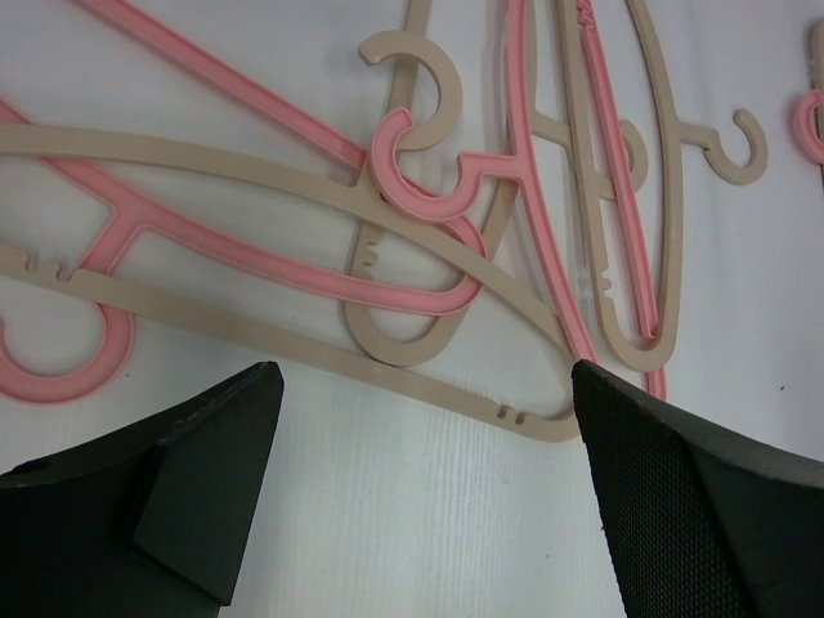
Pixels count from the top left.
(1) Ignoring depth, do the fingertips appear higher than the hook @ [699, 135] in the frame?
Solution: no
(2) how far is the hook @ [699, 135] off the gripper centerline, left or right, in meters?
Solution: right: 0.250
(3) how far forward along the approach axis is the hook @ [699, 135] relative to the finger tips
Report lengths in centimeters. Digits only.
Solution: 33.1
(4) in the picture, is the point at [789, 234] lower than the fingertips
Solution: no
